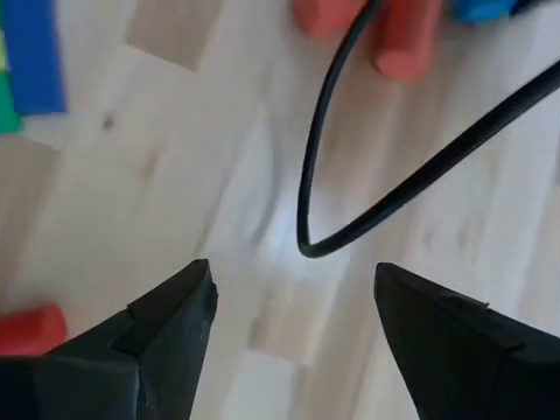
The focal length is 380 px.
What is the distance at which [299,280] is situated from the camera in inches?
9.25

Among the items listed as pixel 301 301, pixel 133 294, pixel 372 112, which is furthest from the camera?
pixel 372 112

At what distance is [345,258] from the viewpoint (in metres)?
0.243

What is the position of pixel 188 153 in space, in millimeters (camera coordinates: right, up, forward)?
(-55, 34, 226)

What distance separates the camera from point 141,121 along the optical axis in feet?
0.725

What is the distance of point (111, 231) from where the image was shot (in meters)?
0.212

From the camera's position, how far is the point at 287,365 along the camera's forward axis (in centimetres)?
22.9

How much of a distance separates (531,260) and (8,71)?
35.1 centimetres

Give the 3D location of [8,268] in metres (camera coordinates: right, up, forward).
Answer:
(-0.148, -0.032, 0.198)

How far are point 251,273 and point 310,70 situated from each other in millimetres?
136

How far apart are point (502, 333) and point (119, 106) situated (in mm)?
218

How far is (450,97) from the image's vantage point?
0.271 m

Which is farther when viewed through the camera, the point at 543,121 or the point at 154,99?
the point at 543,121

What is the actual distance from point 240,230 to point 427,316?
159 millimetres

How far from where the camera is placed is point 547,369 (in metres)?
0.052

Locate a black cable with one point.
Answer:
(314, 142)

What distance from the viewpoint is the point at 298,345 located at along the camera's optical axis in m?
0.231

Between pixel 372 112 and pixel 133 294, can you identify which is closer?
pixel 133 294
